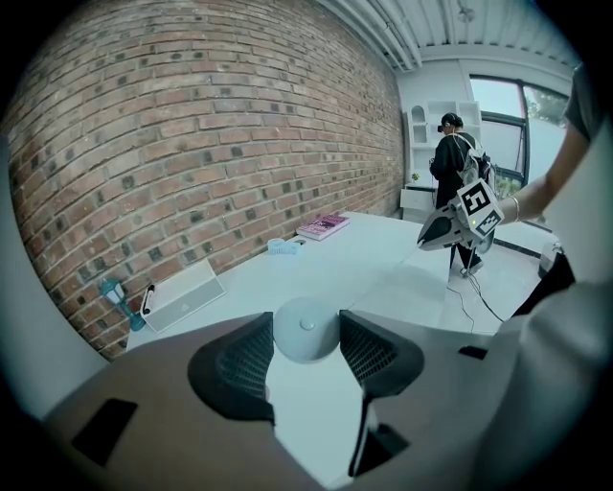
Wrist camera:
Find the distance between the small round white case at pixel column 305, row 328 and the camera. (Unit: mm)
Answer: Roughly 88 millimeters from the viewpoint.
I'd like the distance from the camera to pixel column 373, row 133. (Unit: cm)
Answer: Its depth is about 102.9 centimeters.
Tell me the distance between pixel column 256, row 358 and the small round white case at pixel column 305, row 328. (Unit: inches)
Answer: Close to 1.4 inches.
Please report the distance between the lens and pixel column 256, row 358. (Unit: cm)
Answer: It's roughly 6.7 centimeters from the lens.
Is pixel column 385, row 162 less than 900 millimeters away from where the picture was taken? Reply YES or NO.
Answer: NO
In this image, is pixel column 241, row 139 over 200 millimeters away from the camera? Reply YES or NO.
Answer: YES
